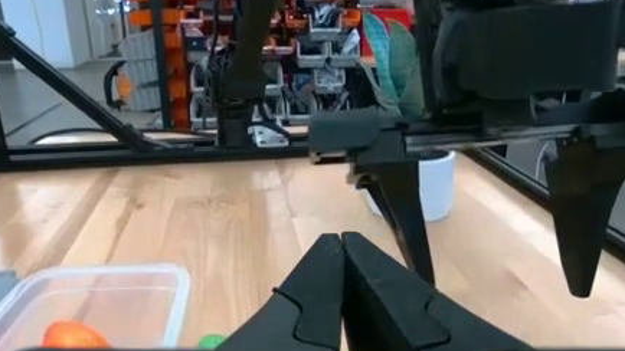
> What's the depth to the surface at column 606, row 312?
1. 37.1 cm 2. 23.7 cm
1. 37.1 cm
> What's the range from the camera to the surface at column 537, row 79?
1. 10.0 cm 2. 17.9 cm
2. 17.9 cm
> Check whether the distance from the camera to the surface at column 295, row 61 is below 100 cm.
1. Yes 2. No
2. No
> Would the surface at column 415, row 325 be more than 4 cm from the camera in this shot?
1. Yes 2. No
1. Yes
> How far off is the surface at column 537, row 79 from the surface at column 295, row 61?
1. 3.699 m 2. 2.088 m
2. 2.088 m
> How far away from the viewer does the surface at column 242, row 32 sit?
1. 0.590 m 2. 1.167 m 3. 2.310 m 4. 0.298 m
1. 0.590 m
